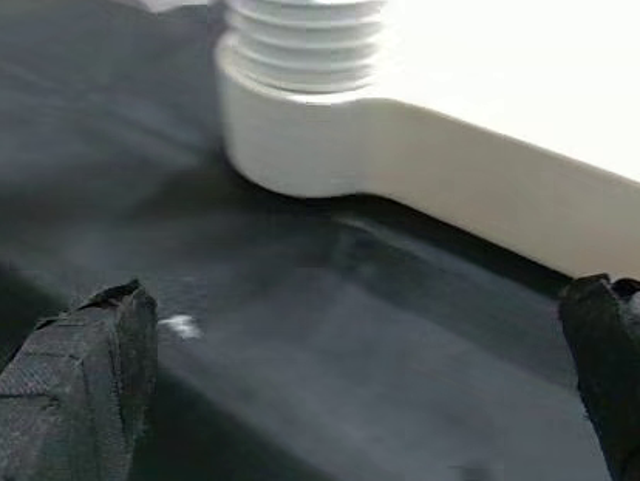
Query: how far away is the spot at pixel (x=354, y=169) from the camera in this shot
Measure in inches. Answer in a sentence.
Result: The spot at pixel (x=354, y=169) lies at roughly 7.2 inches from the camera.
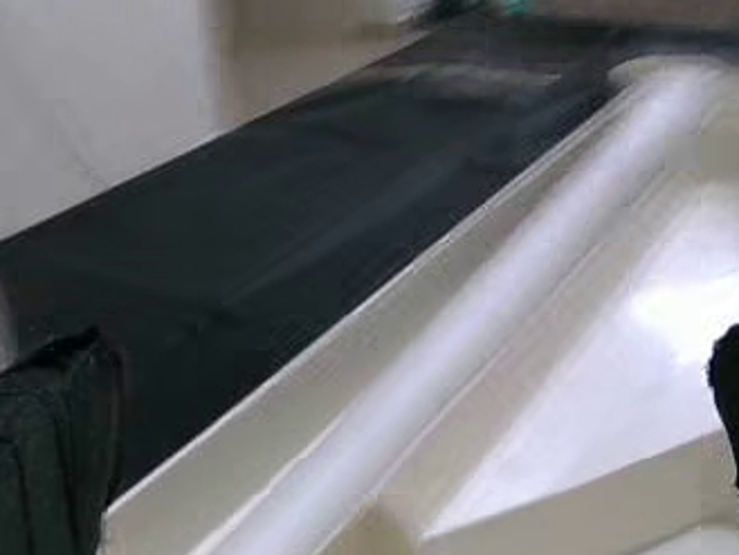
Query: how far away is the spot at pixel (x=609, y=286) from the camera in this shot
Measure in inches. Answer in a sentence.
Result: The spot at pixel (x=609, y=286) lies at roughly 13.6 inches from the camera.
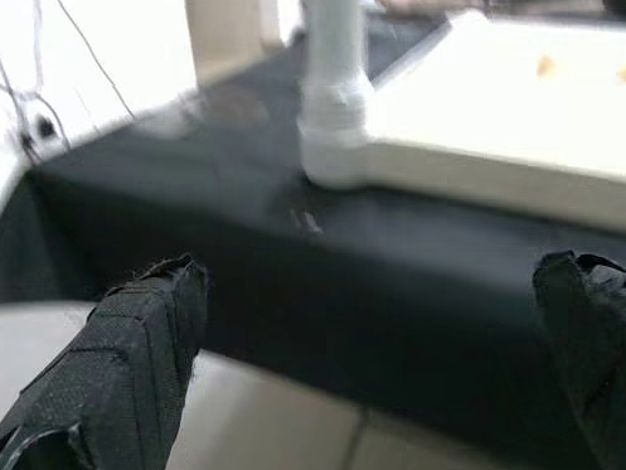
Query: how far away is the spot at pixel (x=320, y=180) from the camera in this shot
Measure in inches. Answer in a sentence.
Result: The spot at pixel (x=320, y=180) lies at roughly 14.8 inches from the camera.
